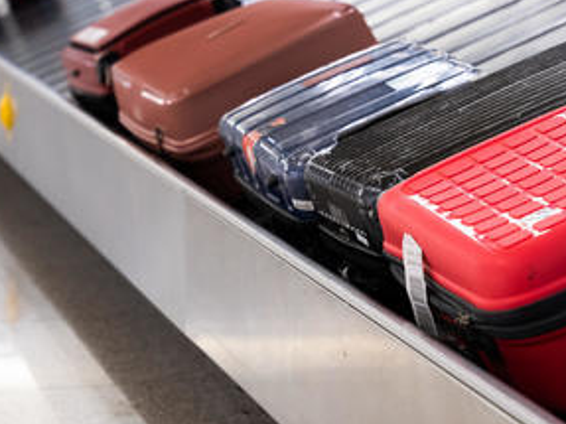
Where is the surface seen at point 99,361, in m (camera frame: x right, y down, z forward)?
(-0.46, 0.38, 3.79)

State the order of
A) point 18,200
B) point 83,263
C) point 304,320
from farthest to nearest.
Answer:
point 18,200 → point 83,263 → point 304,320

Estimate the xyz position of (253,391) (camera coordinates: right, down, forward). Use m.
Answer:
(-0.05, 0.33, 2.75)

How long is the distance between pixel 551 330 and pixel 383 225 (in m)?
0.42

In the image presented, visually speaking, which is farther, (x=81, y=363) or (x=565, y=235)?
(x=81, y=363)

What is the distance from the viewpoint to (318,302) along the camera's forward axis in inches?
92.4

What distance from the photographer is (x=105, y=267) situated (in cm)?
474

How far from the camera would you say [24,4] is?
24.5 feet

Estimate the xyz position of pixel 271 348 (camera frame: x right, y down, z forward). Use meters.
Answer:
(-0.02, 0.24, 2.63)

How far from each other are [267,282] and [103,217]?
1.34 metres

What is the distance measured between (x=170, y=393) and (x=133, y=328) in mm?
568

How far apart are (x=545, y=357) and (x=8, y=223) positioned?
367 cm

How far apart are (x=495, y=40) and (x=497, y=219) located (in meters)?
1.82

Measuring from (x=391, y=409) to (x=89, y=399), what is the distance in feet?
4.99

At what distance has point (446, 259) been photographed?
201 centimetres

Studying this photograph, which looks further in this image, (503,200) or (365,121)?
(365,121)

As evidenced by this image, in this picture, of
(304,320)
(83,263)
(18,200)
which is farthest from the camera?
(18,200)

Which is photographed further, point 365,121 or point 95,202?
point 95,202

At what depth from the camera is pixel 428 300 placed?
2.11 meters

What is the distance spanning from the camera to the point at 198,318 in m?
3.07

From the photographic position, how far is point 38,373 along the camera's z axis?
3.68 m

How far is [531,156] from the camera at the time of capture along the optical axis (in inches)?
85.1

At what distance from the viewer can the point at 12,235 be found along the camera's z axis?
17.0 feet
